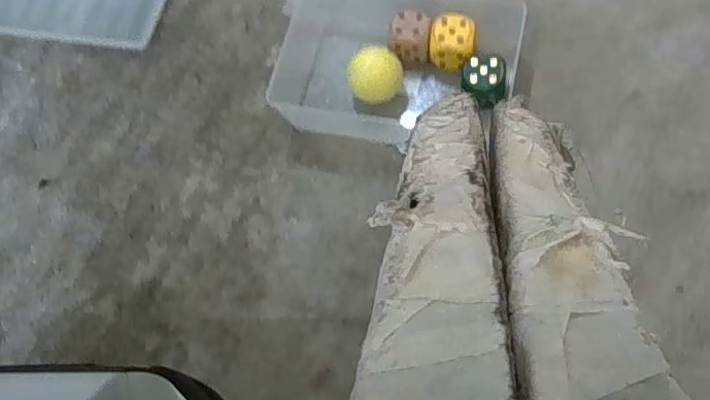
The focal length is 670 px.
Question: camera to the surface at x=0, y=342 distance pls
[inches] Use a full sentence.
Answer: The camera is separated from the surface at x=0, y=342 by 31.2 inches.

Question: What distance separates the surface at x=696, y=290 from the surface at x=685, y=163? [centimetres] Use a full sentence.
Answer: A string stretched from the surface at x=696, y=290 to the surface at x=685, y=163 would measure 14.5 centimetres.

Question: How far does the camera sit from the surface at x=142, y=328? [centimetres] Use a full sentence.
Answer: Relative to the camera, the surface at x=142, y=328 sits at a depth of 76.9 centimetres.

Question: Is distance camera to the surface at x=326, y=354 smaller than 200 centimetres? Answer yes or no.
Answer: yes

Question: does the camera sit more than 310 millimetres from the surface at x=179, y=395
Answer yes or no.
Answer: yes

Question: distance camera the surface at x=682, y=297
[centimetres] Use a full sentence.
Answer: The camera sees the surface at x=682, y=297 at a depth of 67.0 centimetres.

